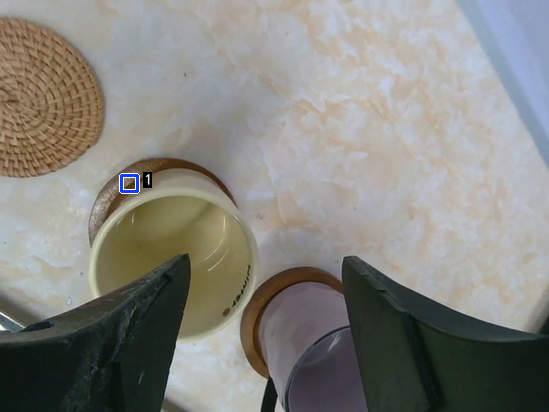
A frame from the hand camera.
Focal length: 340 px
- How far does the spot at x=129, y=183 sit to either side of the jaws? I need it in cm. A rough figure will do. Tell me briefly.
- That's 10 cm to the left.
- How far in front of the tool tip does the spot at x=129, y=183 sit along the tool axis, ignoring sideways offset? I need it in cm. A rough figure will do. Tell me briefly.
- It's 9 cm.
